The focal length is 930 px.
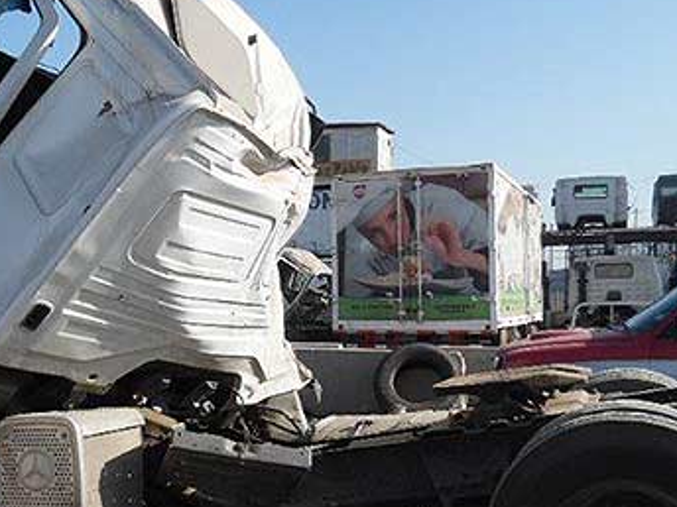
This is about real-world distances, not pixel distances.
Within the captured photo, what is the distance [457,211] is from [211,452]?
9.55m

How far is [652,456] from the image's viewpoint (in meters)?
3.50

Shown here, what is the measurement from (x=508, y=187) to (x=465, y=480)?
419 inches

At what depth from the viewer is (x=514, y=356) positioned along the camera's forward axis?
27.0 ft

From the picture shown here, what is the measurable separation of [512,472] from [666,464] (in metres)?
0.56

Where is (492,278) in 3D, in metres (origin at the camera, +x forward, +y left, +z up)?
(13.27, -2.17, -0.35)

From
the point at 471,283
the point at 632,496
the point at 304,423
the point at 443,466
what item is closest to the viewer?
the point at 632,496

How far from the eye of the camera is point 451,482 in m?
4.21

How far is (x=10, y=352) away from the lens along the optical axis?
166 inches

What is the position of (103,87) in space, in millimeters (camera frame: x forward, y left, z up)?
(4192, 1070, 756)

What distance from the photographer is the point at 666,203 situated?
92.4ft

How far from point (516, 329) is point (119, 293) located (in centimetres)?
1178

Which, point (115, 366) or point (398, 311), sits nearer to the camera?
point (115, 366)

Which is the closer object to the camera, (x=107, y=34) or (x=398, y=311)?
(x=107, y=34)

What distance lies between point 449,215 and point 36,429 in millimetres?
10052

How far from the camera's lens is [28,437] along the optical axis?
13.0 feet

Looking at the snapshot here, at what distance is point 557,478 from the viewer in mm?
3543

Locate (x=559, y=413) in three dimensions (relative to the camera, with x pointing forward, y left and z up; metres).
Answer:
(3.96, -0.93, -0.68)

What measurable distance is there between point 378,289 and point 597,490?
33.6 feet

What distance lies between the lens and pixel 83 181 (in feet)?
13.7

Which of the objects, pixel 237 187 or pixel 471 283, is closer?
pixel 237 187

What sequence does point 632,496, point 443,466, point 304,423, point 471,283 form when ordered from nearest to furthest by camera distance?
point 632,496 < point 443,466 < point 304,423 < point 471,283

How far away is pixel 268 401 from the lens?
17.9ft
